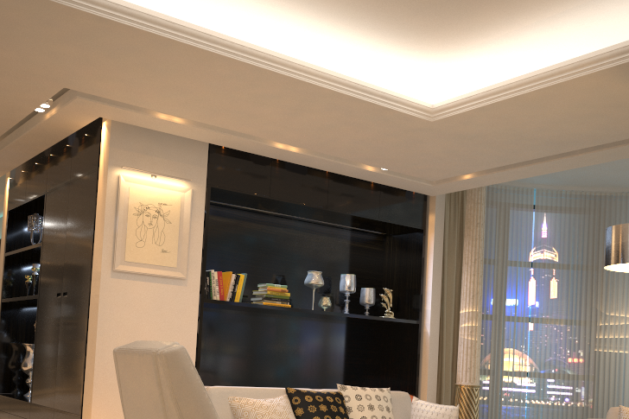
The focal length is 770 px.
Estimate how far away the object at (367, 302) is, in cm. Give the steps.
Edges: (368, 287), (366, 315)
Actual span ≈ 28.0 cm
Apparent span = √((368 − 366)² + (315 − 287)²) = 28 px
Depth = focal length × actual span ÷ apparent span = 770 × 28.0 ÷ 28 = 770.0 cm
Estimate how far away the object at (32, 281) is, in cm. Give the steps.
Edges: (33, 263), (30, 294)
Actual span ≈ 31.8 cm
Apparent span = √((33 − 30)² + (294 − 263)²) = 31 px
Depth = focal length × actual span ÷ apparent span = 770 × 31.8 ÷ 31 = 789.9 cm
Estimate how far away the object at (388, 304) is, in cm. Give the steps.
Edges: (385, 287), (387, 317)
Actual span ≈ 29.3 cm
Apparent span = √((387 − 385)² + (317 − 287)²) = 30 px
Depth = focal length × actual span ÷ apparent span = 770 × 29.3 ÷ 30 = 752.0 cm
